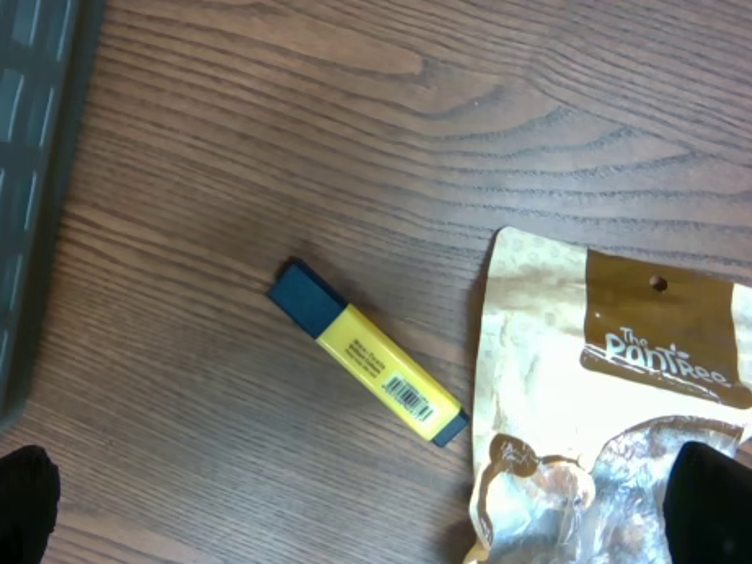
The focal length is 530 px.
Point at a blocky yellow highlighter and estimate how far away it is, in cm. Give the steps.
Location: (312, 304)
Opposite edges: (281, 274), (455, 433)
Size in the image = sqrt((455 - 281)**2 + (433 - 274)**2) = 236 px
Physical size ~ 11.4 cm
Depth = focal length * physical size / size in the image = 530 * 11.4 / 236 = 25.6 cm
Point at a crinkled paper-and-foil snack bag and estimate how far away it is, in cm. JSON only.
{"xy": [646, 357], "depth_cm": 22.4}
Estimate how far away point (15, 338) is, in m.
0.24
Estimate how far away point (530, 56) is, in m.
0.24
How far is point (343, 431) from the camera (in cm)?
27.6
